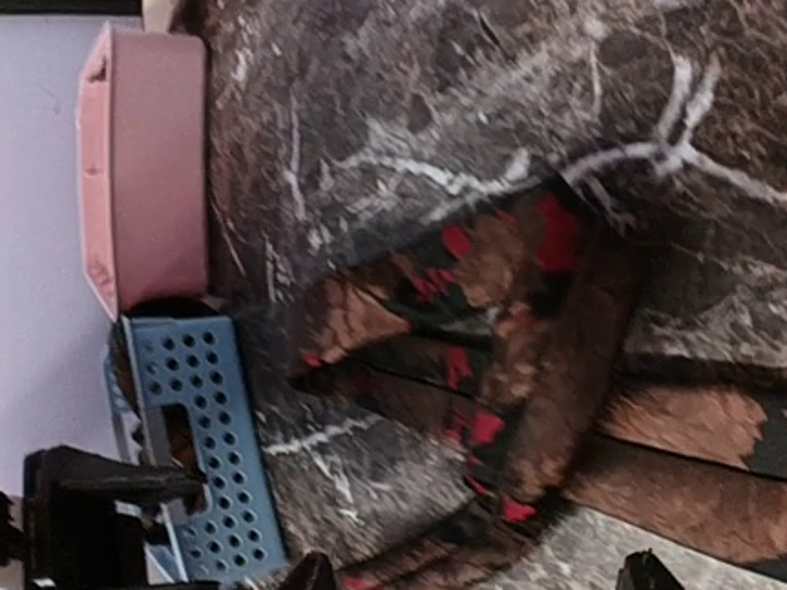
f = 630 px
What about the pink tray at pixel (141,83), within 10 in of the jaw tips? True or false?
false
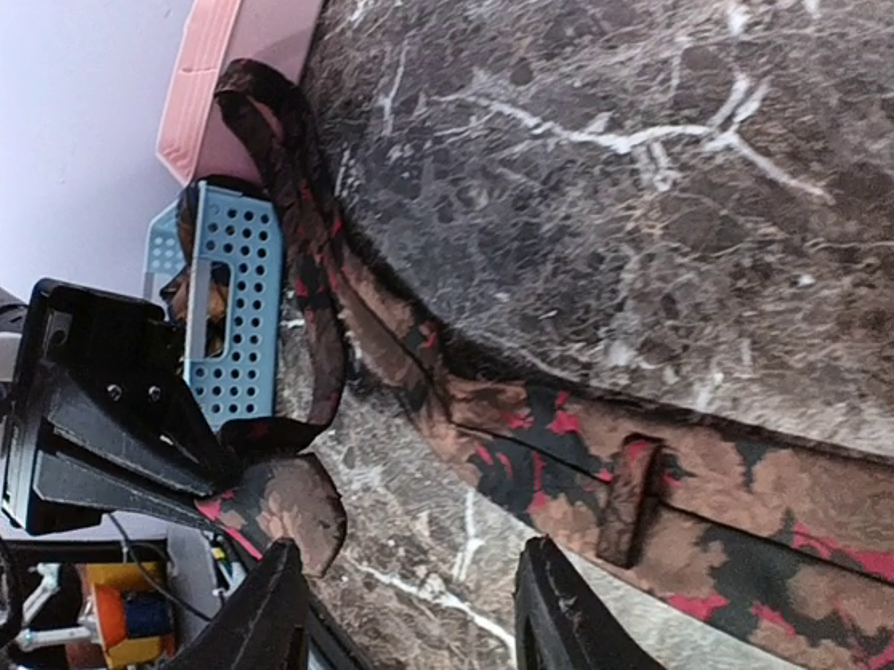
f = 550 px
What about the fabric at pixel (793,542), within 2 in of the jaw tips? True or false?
false
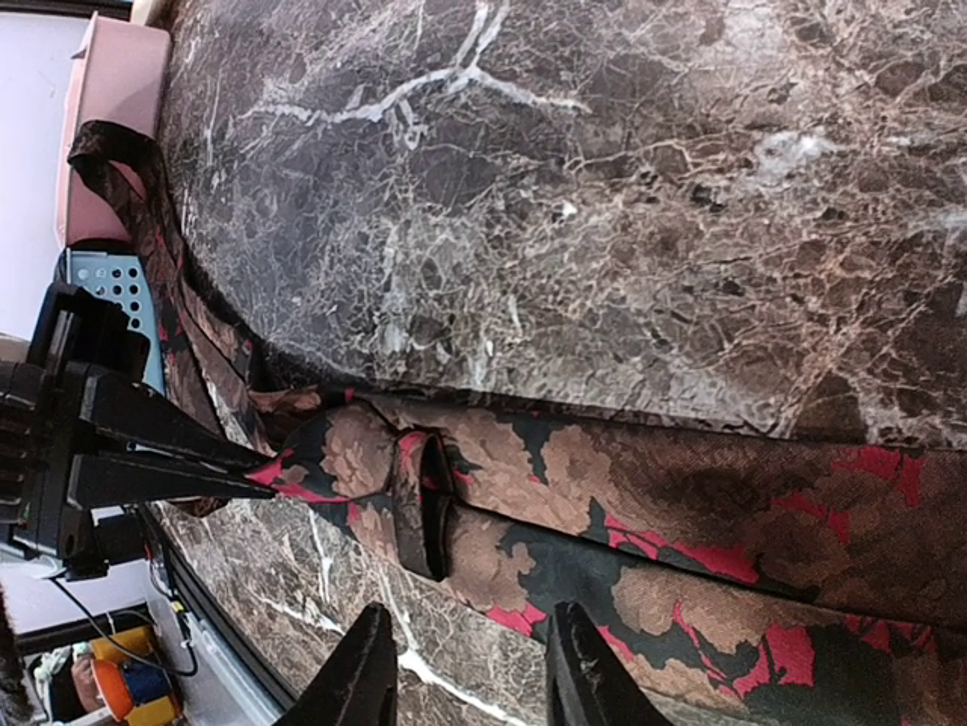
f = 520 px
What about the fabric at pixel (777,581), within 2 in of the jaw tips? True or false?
false
